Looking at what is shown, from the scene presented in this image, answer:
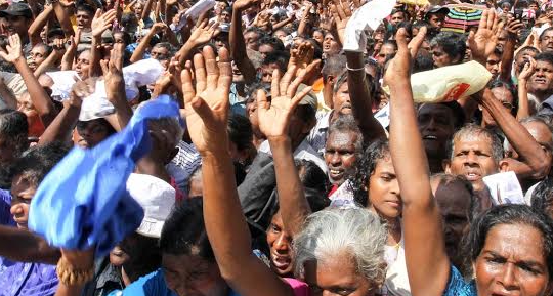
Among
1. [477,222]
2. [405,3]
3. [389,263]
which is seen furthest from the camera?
[405,3]

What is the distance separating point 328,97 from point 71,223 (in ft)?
12.5

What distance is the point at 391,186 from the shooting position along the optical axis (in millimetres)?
2581

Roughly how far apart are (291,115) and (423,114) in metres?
1.63

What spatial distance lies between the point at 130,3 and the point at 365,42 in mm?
9254

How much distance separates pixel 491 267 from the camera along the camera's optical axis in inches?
73.8

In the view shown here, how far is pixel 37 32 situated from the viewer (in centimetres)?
709

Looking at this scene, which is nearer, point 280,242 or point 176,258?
point 176,258

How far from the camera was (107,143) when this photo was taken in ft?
5.74

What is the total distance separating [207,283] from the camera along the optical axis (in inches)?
79.9

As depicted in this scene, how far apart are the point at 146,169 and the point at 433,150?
1635 mm

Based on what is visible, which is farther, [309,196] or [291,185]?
[309,196]

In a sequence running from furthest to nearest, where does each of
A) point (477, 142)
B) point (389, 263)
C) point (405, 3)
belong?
point (405, 3)
point (477, 142)
point (389, 263)

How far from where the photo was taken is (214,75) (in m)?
1.97

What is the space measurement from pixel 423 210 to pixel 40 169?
1385mm

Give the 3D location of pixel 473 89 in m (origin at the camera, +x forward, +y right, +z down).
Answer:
(3.23, 0.96, -0.29)

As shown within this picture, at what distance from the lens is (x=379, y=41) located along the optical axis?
7982 millimetres

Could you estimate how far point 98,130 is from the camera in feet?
11.4

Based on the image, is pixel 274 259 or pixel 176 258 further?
pixel 274 259

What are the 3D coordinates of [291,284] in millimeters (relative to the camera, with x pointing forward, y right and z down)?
(2099, 47, 435)

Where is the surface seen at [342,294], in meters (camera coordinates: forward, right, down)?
(1.92, 0.19, 0.43)

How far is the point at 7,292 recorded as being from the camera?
237 cm

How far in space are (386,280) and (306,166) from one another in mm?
809
